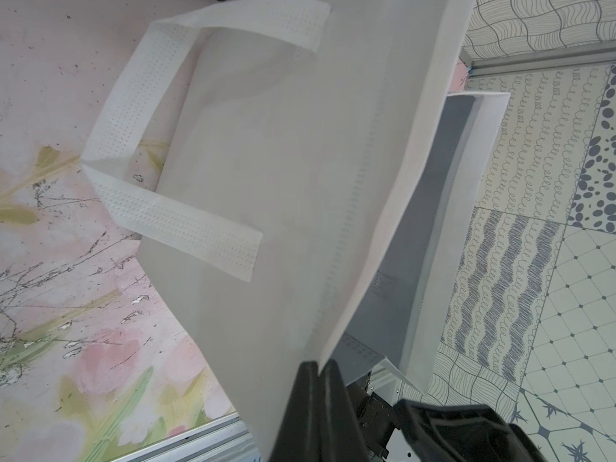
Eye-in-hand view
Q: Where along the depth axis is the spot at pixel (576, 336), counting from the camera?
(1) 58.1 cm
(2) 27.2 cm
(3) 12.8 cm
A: 1
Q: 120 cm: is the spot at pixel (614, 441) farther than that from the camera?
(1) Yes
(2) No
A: 2
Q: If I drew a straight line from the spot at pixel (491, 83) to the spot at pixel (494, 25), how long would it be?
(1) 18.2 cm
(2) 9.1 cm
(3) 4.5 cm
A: 1
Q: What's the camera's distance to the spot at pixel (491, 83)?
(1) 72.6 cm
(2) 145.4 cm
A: 1
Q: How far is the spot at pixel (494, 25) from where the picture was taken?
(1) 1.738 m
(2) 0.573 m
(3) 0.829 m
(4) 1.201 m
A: 2
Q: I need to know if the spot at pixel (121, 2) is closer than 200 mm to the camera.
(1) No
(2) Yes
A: 1
